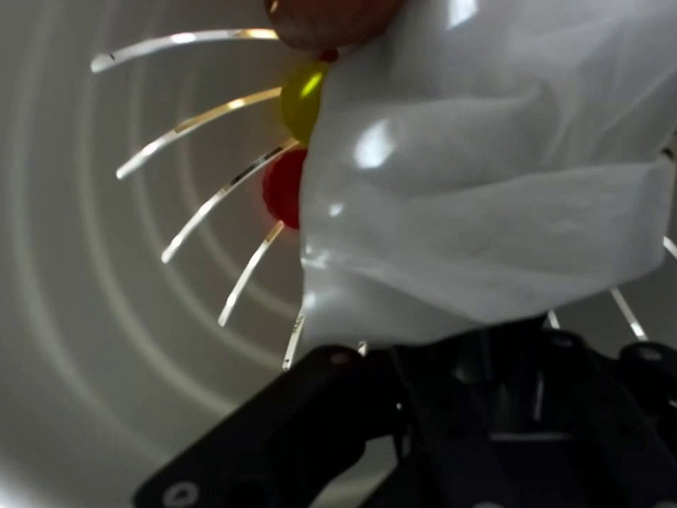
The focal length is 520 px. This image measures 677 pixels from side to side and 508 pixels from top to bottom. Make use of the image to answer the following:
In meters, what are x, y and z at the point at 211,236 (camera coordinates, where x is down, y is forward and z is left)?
(-0.006, 0.178, 0.043)

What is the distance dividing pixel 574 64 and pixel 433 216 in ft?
0.140

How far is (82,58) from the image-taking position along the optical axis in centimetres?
13.0

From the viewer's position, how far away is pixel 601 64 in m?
0.104

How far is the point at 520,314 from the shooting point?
112 millimetres

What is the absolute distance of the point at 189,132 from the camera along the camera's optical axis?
169 mm

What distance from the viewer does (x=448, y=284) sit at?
115 millimetres

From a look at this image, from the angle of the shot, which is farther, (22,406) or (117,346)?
(117,346)

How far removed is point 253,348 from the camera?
0.586 feet

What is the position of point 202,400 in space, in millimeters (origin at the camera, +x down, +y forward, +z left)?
(44, 157, 41)

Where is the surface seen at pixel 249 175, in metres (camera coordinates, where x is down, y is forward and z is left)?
(-0.028, 0.189, 0.032)

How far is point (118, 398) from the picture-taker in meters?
0.138

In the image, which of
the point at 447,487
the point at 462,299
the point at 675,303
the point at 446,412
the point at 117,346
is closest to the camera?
the point at 447,487

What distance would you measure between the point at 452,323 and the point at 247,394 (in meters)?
0.082

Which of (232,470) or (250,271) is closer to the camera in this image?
(232,470)

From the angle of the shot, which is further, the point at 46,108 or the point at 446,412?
the point at 46,108

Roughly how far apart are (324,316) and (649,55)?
0.090m

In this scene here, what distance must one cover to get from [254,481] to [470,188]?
0.239 ft

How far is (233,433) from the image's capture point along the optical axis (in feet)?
0.315

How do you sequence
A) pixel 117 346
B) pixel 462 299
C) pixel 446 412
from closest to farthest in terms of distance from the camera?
pixel 446 412 → pixel 462 299 → pixel 117 346

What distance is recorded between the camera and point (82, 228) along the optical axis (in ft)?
0.459

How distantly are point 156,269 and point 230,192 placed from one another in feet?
0.130
